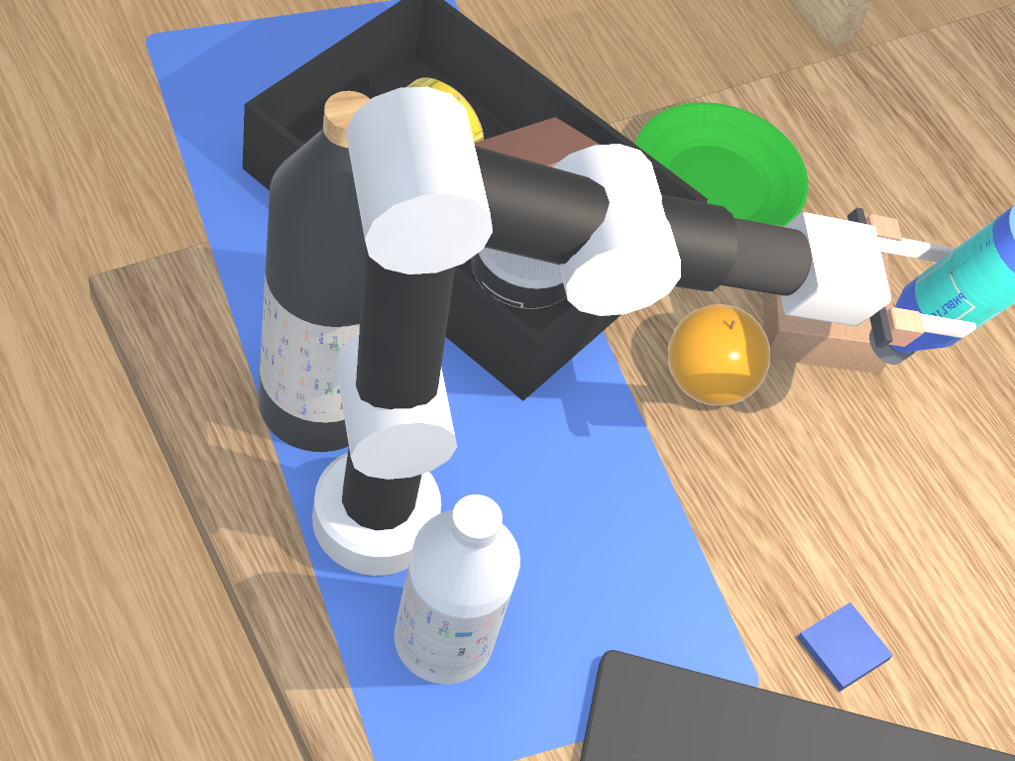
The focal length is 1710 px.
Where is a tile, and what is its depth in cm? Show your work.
Location: (845, 646)
Opposite edges: (823, 618), (867, 674)
Apparent size = sqrt((867 - 823)^2 + (674 - 618)^2) = 71 px
Actual size: about 4.8 cm
Depth = focal length * actual size / apparent size = 1710 * 4.8 / 71 = 115.6 cm
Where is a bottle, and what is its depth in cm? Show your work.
Location: (456, 592)
Opposite edges: (406, 573), (506, 604)
Apparent size = sqrt((506 - 406)^2 + (604 - 573)^2) = 105 px
Actual size: about 6.5 cm
Depth = focal length * actual size / apparent size = 1710 * 6.5 / 105 = 105.9 cm
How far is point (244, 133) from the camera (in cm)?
132.1
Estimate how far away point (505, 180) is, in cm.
89.5
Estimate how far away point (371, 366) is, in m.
1.004
